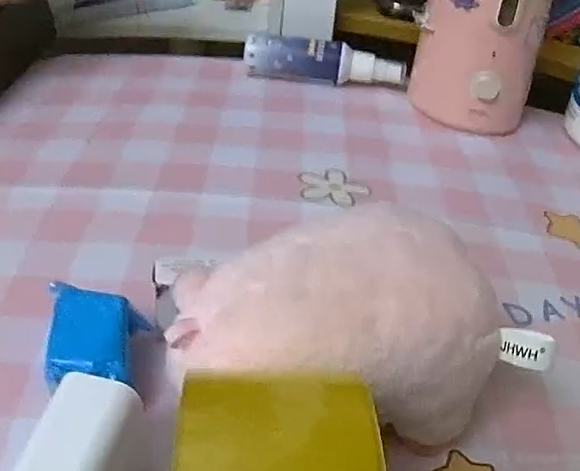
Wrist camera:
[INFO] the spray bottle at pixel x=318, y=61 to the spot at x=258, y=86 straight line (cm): 5
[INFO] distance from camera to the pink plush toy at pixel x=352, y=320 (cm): 19
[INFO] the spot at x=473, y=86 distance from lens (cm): 43
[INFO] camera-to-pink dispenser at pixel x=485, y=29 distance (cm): 40
